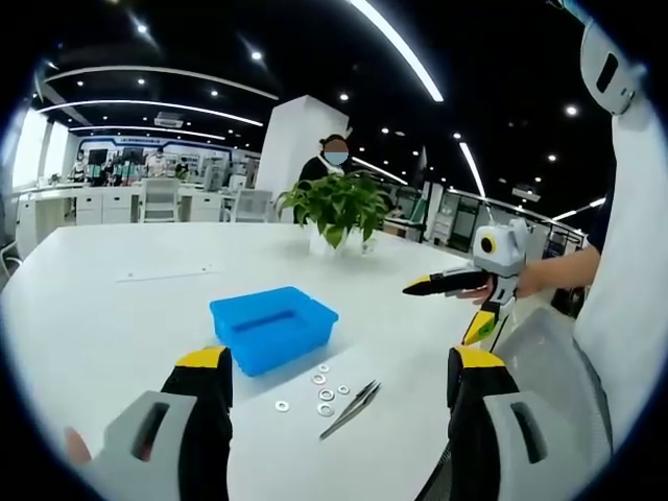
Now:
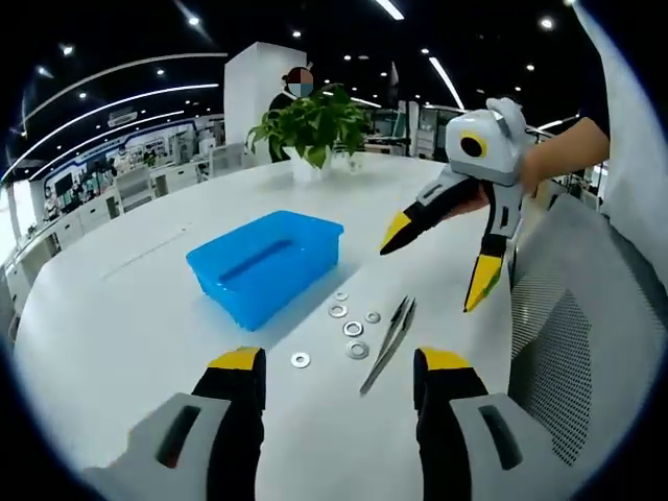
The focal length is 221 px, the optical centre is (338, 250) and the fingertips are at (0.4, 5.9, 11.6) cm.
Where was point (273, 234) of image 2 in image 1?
[282, 305]
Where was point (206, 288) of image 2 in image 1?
[219, 332]
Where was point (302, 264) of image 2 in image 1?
[298, 336]
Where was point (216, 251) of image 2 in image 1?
[235, 305]
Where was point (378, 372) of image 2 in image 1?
[336, 428]
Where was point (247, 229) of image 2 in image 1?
[263, 295]
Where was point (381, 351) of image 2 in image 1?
[342, 414]
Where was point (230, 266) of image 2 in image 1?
[243, 320]
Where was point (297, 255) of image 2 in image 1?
[297, 327]
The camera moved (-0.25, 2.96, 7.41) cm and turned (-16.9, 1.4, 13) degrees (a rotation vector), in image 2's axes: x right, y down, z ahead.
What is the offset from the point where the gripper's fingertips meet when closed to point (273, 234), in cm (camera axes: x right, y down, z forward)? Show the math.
In image 1: (282, 305)
Lens distortion: too large to triangulate
Depth ≈ 32.6 cm
Right of the camera ≈ -9.8 cm
Down from the camera ≈ -2.5 cm
From the fingertips = (right, down, depth) - fingertips = (-9.8, -2.5, 32.6) - (0.4, 5.9, 11.6) = (-10.2, -8.4, 21.0) cm
If I closed now, would that point be between the fingertips? no
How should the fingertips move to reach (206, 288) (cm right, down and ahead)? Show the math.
In image 1: (219, 332)
Lens distortion: too large to triangulate
Depth ≈ 21.5 cm
Right of the camera ≈ -15.0 cm
Down from the camera ≈ 4.3 cm
From the fingertips = (right, down, depth) - fingertips = (-15.0, 4.3, 21.5) - (0.4, 5.9, 11.6) = (-15.4, -1.6, 9.9) cm
If I closed now, would that point be between the fingertips? no
